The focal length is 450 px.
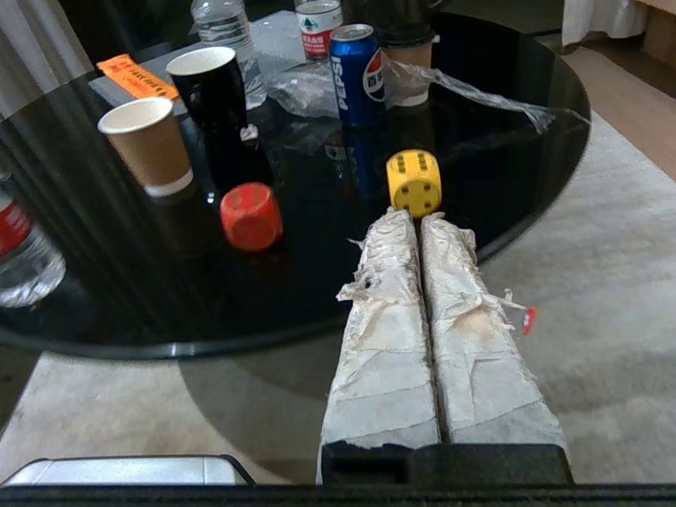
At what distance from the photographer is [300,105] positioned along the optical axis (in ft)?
2.16

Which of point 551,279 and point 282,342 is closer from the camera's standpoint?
point 282,342

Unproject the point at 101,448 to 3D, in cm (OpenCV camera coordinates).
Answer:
(-41.5, 34.5, 82.7)

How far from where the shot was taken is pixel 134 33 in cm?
171.8

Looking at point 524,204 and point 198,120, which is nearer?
point 524,204

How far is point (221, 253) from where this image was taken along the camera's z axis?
0.48 m

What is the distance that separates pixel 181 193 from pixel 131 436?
507 millimetres

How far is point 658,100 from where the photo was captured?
4.445ft

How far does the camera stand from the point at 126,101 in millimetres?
823

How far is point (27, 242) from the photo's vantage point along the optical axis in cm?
44.3

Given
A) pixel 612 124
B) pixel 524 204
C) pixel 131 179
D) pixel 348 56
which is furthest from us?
pixel 612 124

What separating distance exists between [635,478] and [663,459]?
5.5 cm

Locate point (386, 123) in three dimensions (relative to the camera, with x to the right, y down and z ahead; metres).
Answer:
(0.068, -0.179, 0.623)

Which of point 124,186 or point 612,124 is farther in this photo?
point 612,124

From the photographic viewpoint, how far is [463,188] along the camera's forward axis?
0.49m

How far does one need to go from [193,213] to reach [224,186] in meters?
0.05

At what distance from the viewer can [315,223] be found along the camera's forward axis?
19.29 inches

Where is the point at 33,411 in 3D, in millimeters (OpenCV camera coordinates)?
(-582, 303, 910)

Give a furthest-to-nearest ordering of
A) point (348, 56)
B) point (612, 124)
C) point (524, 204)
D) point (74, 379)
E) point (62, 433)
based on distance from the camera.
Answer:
point (612, 124)
point (74, 379)
point (62, 433)
point (348, 56)
point (524, 204)

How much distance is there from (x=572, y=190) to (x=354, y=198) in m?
0.84

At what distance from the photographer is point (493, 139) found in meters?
0.56

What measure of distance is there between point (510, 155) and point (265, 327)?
0.35 meters

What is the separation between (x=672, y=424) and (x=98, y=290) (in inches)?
32.54
